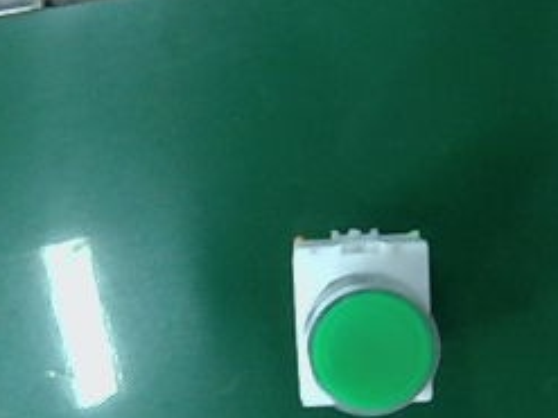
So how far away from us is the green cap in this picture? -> Estimated at 21.7 cm.
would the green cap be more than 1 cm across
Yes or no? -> Yes
